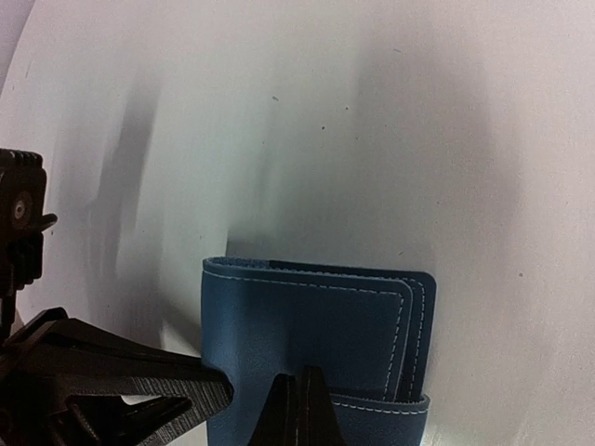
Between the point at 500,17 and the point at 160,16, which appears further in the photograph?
the point at 160,16

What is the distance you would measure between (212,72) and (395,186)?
0.098 m

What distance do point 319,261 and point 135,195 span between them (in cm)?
10.4

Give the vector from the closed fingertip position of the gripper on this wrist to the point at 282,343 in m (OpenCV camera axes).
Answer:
(-0.002, -0.013, 0.007)

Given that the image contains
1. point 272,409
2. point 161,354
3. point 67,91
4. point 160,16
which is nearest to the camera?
point 272,409

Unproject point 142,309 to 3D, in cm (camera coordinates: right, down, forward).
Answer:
(-7.6, 4.4, 14.8)

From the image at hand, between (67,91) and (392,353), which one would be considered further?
(67,91)

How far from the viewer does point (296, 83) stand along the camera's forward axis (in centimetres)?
11.7

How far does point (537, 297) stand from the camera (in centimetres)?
7.9

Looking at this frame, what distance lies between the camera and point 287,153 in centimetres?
11.8

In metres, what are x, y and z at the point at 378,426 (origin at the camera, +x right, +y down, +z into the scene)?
(0.030, 0.068, 0.090)

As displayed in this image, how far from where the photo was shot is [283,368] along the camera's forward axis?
0.101m

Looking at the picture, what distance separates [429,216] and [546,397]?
7.9cm

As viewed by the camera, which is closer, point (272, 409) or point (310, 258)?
point (272, 409)

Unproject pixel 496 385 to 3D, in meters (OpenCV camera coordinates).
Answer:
(0.069, 0.054, 0.082)

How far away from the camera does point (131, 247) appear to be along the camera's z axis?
0.153 m

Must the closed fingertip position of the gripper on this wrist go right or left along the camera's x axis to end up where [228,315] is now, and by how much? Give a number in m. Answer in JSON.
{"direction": "left", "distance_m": 0.021}

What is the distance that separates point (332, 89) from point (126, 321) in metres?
0.154

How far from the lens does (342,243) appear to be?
4.23 inches

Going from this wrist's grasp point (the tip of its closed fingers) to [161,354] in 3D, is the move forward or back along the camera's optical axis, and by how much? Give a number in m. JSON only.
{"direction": "forward", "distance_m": 0.021}

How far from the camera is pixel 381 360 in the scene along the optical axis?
9.3 cm

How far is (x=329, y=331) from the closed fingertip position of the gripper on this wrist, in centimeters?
2.2

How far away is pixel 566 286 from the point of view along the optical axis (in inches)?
2.94

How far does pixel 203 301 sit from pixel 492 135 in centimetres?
11.7

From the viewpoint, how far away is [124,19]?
0.584ft

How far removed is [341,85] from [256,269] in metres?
0.073

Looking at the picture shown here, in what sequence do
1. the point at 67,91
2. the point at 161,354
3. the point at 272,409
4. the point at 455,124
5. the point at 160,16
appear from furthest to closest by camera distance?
the point at 67,91 > the point at 160,16 > the point at 161,354 > the point at 455,124 > the point at 272,409
